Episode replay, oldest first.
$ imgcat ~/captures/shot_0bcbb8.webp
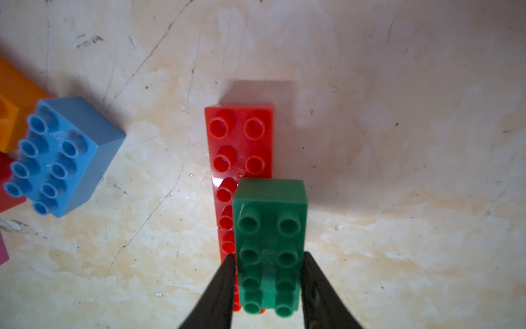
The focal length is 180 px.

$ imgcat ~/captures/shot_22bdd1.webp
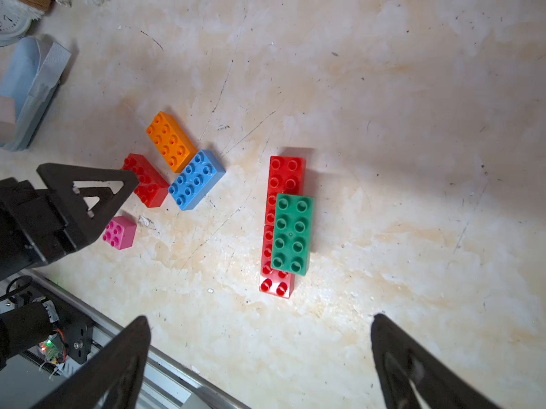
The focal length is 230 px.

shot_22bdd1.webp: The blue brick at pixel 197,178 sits 18.9 cm from the gripper's fingertips.
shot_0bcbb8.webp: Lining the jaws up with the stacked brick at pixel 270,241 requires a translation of 0.2 cm right and 2.0 cm up.
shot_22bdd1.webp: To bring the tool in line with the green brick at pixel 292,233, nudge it right.
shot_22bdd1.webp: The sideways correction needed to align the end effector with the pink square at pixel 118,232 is 18.5 cm left.
